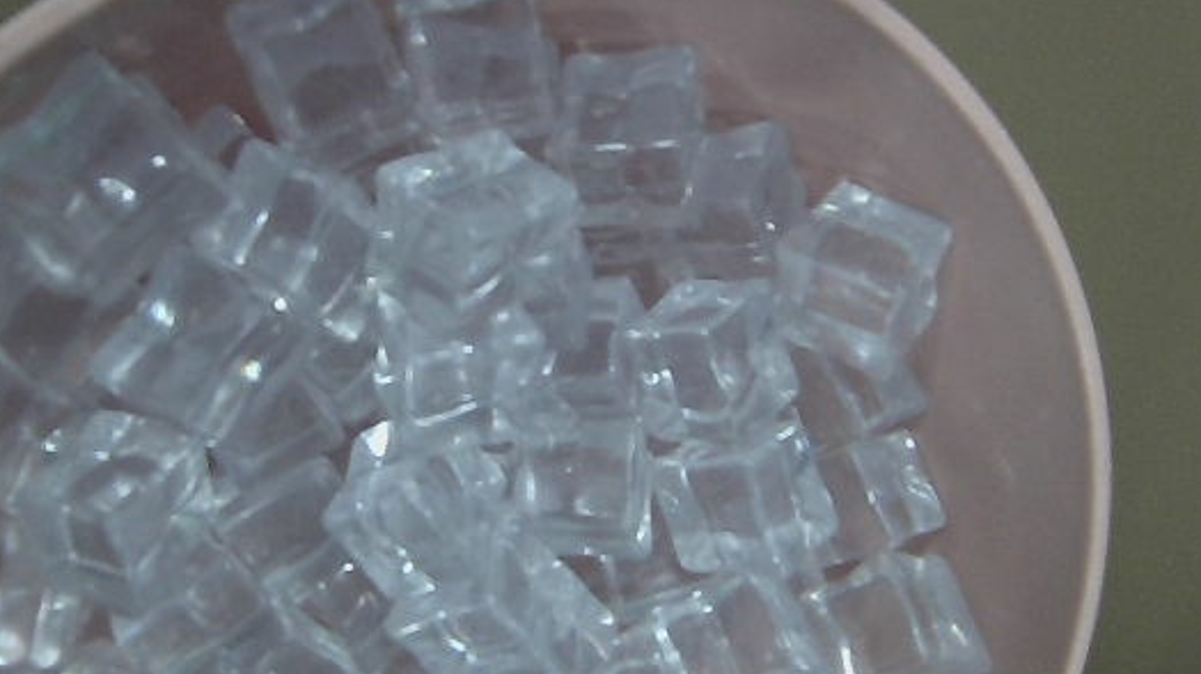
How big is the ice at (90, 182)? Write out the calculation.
Actual span ≈ 2.6 cm
Edge pixels: (21, 242), (172, 112)
Span in pixels = √((172 − 21)² + (242 − 112)²) = 199 px
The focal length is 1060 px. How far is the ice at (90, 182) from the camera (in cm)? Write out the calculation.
Depth = focal length × actual span / span in pixels = 1060 × 2.6 / 199 = 13.8 cm
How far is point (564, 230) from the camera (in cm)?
16.2
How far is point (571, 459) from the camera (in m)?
0.180
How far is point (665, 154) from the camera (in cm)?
17.2
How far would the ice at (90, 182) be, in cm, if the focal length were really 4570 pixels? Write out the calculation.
Depth = focal length × actual span / span in pixels = 4570 × 2.6 / 199 = 59.7 cm
